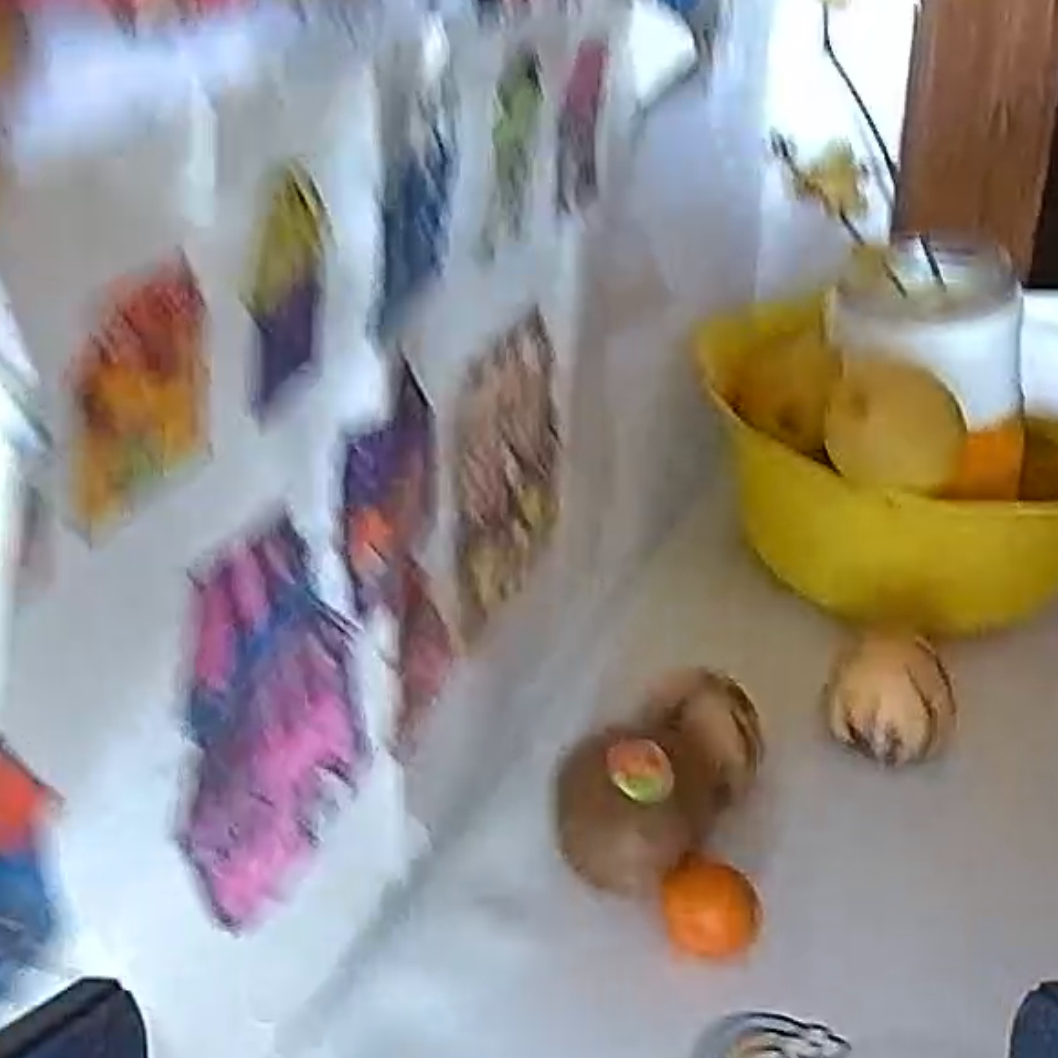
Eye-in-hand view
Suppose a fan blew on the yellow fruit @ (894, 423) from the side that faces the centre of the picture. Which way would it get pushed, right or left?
right

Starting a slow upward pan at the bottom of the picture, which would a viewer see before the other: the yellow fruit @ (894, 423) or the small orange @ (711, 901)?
the small orange

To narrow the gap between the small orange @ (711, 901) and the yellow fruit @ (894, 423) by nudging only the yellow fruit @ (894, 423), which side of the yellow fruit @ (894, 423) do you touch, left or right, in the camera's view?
right

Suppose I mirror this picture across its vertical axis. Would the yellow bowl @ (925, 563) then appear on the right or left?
left

